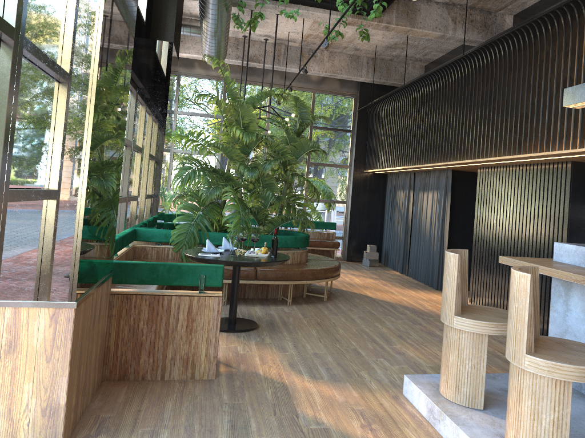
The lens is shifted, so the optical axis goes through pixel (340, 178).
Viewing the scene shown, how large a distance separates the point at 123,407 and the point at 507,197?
17.1 ft

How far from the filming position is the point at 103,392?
3.41m

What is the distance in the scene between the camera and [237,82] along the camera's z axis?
36.0ft

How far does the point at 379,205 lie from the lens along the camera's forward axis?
1151 centimetres

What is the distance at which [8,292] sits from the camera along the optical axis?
2.58 metres

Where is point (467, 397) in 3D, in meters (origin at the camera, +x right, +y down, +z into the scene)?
(0.81, 1.41, 3.26)

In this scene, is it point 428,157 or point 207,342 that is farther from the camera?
point 428,157

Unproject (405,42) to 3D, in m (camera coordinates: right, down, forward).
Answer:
(1.22, -2.59, 9.62)

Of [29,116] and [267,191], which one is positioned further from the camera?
[267,191]

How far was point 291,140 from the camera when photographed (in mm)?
7603

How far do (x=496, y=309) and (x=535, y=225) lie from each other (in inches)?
112

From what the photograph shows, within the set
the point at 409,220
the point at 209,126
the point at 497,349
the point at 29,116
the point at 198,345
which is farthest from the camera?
the point at 209,126

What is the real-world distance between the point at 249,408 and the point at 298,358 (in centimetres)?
111

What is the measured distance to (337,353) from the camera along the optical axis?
4628mm

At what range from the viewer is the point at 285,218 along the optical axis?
7344 millimetres

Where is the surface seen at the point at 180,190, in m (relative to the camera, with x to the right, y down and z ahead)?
(-2.08, 0.15, 6.58)

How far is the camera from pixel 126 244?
18.8ft

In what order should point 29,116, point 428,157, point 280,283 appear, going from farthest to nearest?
point 428,157, point 280,283, point 29,116

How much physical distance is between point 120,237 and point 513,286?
4.13m

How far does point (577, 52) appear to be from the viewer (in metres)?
4.92

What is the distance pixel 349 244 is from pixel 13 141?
9076mm

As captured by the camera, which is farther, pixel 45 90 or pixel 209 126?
pixel 209 126

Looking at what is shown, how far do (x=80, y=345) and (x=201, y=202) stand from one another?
4.06 metres
